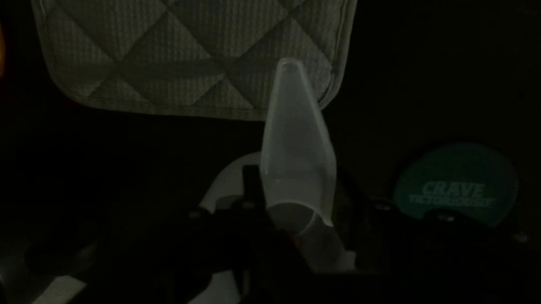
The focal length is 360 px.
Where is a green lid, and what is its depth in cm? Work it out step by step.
Location: (457, 185)
Endpoints: (398, 175), (517, 188)
Size in pixels = √((517 − 398)² + (188 − 175)²) = 120 px
Real size ≈ 8.6 cm
Distance from the camera = focal length × real size / size in pixels = 360 × 8.6 / 120 = 25.8 cm
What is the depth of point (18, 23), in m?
0.259
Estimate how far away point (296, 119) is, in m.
0.163
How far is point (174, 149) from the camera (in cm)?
28.5
